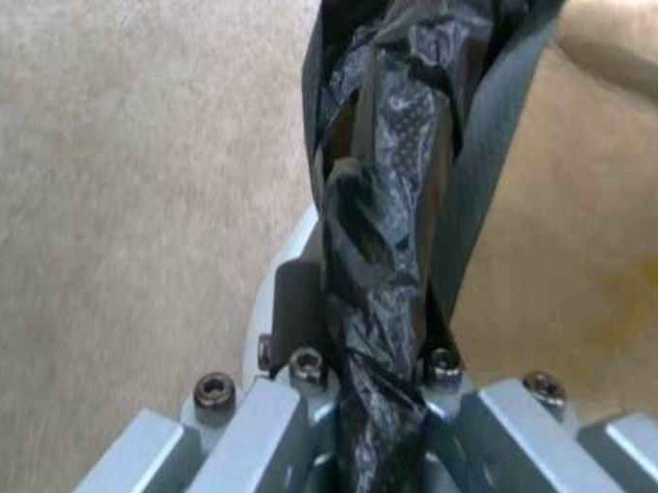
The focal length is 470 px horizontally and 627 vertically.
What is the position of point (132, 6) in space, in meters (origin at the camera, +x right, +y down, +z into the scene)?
(-0.217, -0.199, 0.506)

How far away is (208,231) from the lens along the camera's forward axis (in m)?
0.448

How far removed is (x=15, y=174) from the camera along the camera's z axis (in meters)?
0.393

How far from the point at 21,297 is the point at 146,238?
0.106 m

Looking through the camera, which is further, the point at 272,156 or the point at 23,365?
the point at 272,156

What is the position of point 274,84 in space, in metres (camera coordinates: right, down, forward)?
(-0.064, -0.143, 0.551)

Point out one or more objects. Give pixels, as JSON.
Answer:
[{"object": "black bag", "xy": [389, 225]}]

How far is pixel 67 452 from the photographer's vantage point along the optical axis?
339mm

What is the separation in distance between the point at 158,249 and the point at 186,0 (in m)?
0.248

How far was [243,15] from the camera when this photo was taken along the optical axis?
0.570m

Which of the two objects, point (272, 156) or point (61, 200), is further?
point (272, 156)

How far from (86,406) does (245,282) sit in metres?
0.159

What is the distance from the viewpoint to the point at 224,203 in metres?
0.465

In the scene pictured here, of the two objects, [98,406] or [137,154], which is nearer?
[98,406]

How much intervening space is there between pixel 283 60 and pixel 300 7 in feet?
0.276

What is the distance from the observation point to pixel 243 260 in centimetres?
45.3

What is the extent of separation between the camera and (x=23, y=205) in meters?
0.386

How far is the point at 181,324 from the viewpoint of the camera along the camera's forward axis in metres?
0.406
